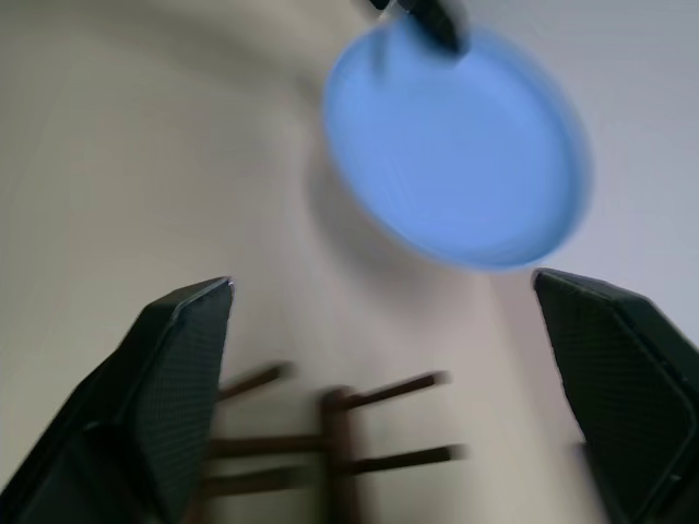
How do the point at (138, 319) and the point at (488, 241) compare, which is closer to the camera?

The point at (138, 319).

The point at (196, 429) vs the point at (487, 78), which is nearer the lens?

The point at (196, 429).

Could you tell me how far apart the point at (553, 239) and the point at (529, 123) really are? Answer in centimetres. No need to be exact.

10 centimetres.

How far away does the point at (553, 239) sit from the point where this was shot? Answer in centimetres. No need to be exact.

29 centimetres.

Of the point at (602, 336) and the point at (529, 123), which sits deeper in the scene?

The point at (529, 123).

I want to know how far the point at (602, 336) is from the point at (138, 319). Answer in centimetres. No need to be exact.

8 centimetres.

